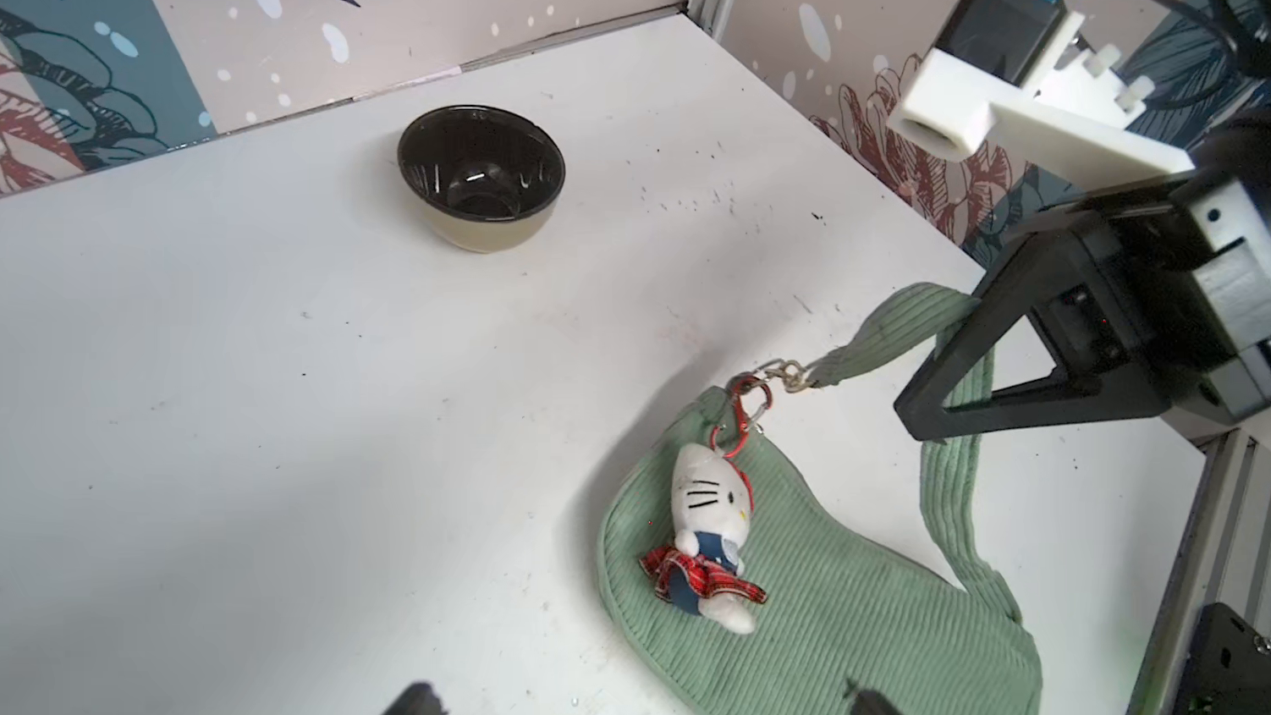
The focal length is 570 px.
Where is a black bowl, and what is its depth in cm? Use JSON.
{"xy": [481, 165], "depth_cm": 43.4}
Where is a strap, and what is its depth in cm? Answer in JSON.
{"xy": [921, 313], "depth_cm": 22.5}
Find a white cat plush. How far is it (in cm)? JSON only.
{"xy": [712, 500], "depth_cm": 30.4}
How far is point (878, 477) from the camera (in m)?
0.419
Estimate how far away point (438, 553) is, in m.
0.318
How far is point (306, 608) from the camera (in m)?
0.290
